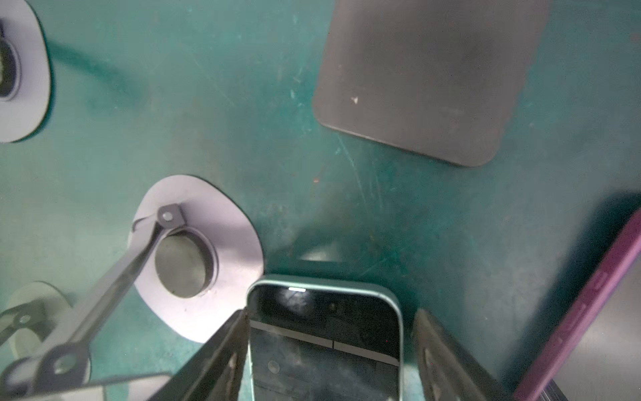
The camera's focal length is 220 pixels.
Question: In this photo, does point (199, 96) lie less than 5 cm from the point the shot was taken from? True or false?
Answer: False.

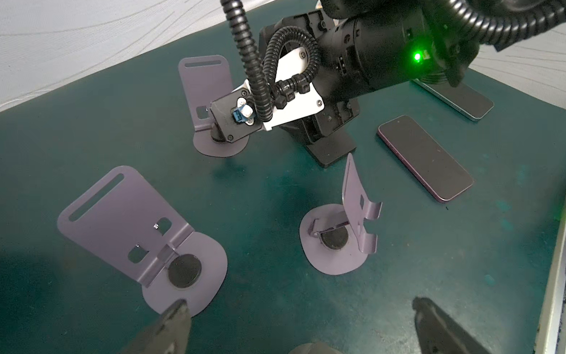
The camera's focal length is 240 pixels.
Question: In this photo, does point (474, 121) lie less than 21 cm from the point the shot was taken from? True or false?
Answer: False.

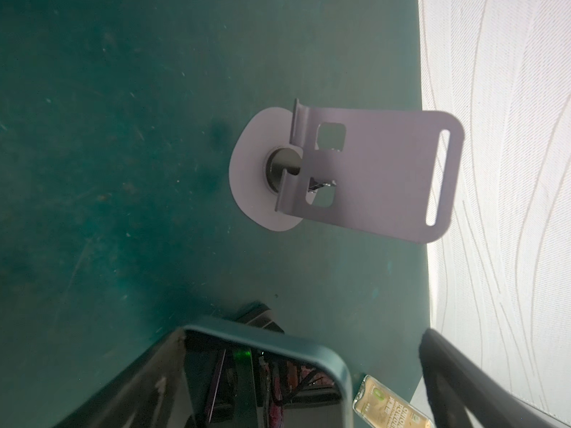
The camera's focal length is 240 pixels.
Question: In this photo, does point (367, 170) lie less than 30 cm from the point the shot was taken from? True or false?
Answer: True.

